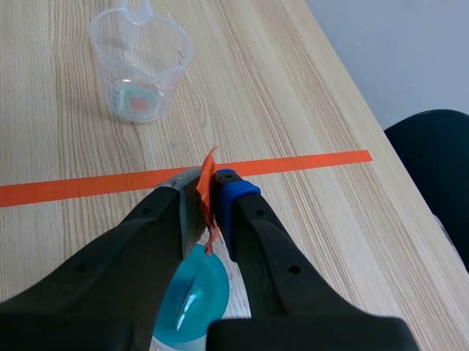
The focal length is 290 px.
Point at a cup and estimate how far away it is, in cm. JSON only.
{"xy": [142, 49], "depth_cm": 38.3}
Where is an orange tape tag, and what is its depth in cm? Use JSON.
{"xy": [206, 206], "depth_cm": 11.7}
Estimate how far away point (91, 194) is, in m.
0.27
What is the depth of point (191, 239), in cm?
11.7
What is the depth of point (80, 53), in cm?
34.8
